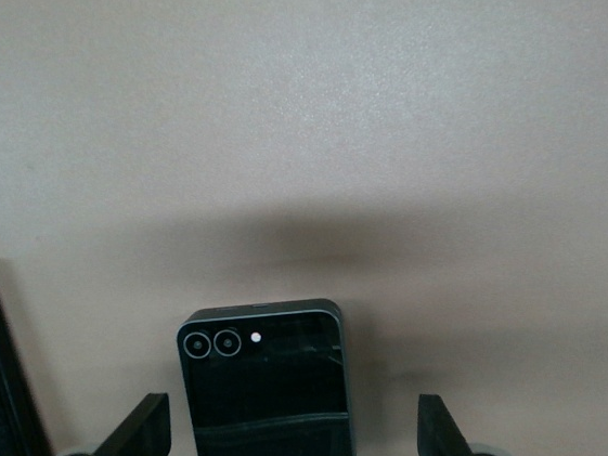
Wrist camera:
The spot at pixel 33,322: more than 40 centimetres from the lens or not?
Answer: Nope
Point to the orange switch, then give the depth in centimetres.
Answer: The camera can't see the orange switch from here.
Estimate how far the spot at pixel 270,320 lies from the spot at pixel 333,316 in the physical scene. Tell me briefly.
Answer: Roughly 2.7 centimetres in a straight line.
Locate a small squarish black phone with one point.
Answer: 267,398
